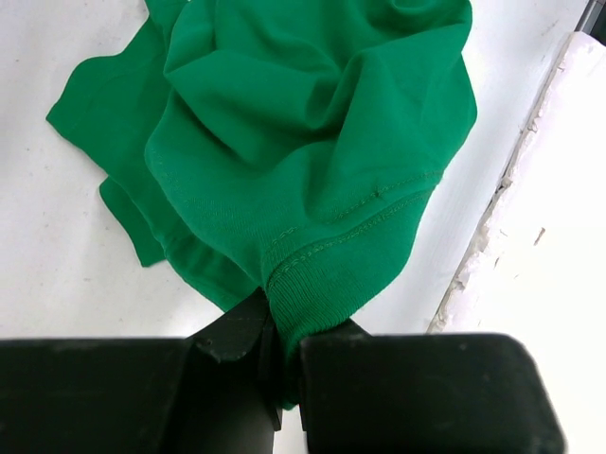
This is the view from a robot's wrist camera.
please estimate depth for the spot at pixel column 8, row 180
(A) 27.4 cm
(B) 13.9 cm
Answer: (A)
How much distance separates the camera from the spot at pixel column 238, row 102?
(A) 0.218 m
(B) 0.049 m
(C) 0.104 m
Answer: (A)
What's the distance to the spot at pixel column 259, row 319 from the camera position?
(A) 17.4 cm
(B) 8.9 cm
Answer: (B)
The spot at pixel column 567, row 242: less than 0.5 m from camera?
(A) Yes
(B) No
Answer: (A)
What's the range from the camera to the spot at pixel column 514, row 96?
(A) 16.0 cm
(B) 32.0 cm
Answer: (B)
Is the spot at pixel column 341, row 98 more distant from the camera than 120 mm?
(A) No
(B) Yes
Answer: (B)
